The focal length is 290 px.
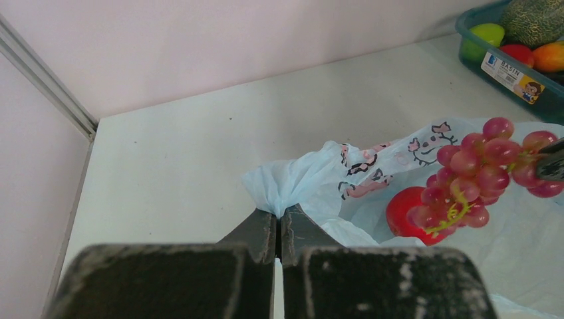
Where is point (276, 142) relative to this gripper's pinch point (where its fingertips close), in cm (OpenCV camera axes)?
(-1.3, -5.3, 41.3)

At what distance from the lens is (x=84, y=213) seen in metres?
0.514

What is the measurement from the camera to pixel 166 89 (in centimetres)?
66.0

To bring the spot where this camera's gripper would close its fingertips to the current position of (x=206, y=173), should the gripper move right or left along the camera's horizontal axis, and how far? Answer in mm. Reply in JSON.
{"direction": "left", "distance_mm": 144}

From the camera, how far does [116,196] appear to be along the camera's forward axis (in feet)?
1.739

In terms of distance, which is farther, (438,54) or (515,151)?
(438,54)

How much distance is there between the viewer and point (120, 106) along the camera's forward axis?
2.188 feet

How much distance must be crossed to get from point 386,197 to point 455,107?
294 mm

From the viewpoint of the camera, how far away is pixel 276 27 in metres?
0.607

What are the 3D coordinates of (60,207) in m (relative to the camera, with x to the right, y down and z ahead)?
(-0.429, 0.092, 0.545)

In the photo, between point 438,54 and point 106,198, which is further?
point 438,54

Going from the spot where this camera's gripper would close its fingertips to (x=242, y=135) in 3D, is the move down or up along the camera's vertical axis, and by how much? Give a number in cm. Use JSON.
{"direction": "up", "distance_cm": 6.9}

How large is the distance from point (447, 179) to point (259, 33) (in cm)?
51.4

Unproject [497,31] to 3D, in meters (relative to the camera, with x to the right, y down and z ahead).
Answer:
(0.438, -0.264, 0.582)

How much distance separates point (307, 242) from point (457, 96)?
633mm

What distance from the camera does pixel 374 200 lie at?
0.414 metres

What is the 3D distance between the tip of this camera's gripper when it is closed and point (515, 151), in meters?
0.155

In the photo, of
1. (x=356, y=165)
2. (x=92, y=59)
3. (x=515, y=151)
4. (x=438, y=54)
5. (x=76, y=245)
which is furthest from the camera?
(x=438, y=54)

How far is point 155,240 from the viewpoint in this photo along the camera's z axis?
46.5 cm

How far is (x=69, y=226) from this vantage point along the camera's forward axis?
529mm

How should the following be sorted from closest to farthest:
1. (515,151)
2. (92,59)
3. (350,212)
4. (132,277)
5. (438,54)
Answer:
(132,277), (515,151), (350,212), (92,59), (438,54)

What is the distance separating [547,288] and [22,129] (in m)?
0.848

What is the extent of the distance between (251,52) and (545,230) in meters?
0.608

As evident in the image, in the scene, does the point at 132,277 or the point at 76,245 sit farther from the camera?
the point at 76,245

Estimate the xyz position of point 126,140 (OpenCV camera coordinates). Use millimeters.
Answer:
(-342, -42, 618)

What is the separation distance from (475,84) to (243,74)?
0.509 m

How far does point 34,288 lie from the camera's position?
1.485 feet
